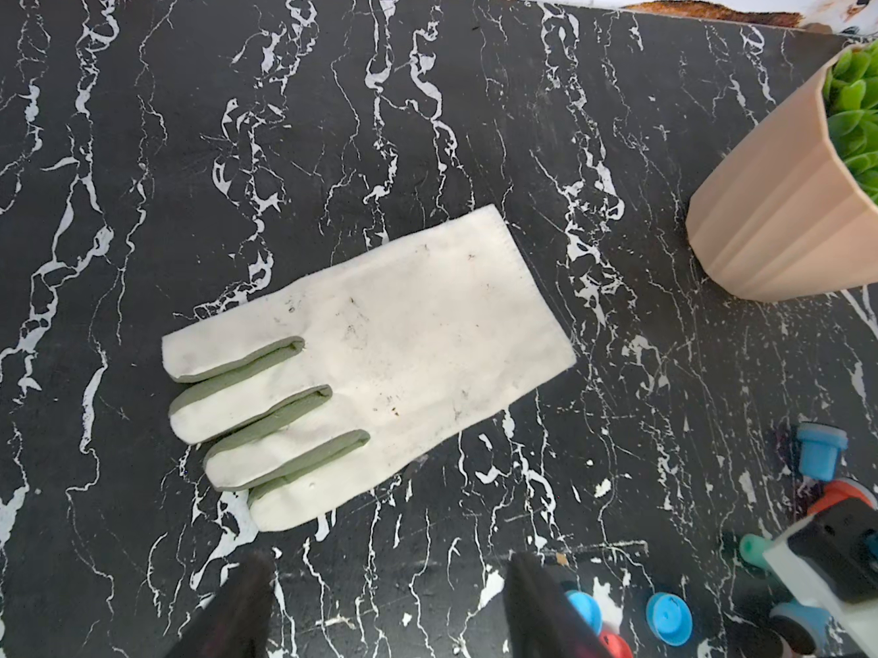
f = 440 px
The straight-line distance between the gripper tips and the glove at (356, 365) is 8 in.
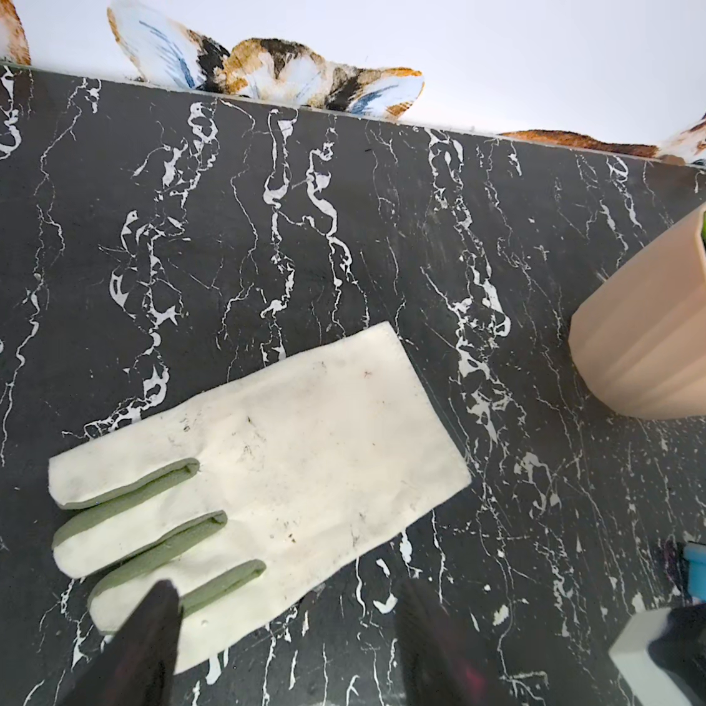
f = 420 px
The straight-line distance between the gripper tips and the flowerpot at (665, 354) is 12 in.
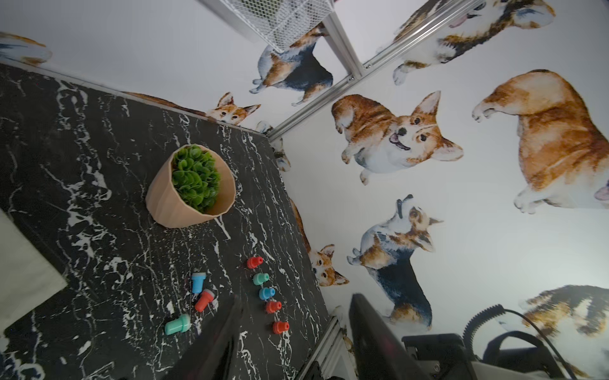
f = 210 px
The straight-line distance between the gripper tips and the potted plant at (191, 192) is 13 in.
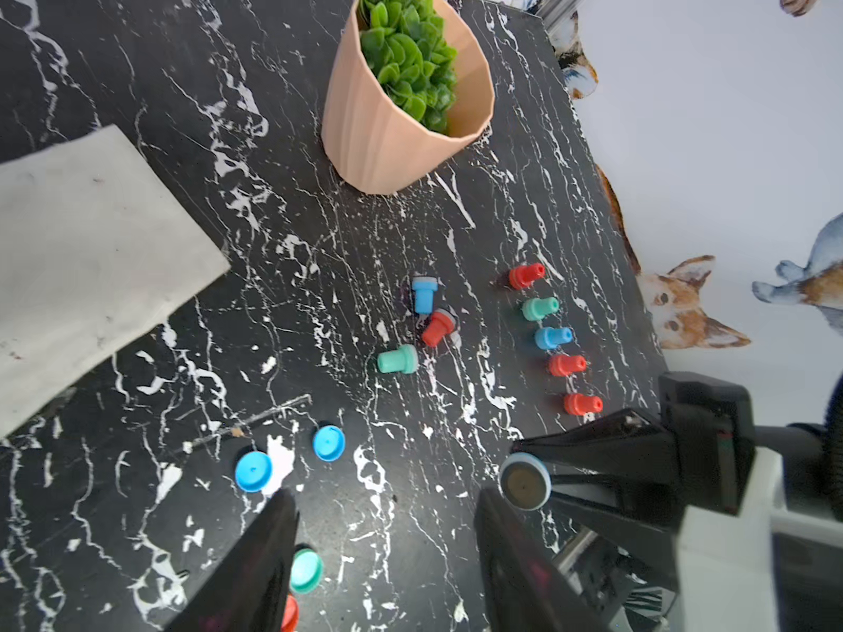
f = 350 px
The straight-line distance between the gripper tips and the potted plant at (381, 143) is 10 in.
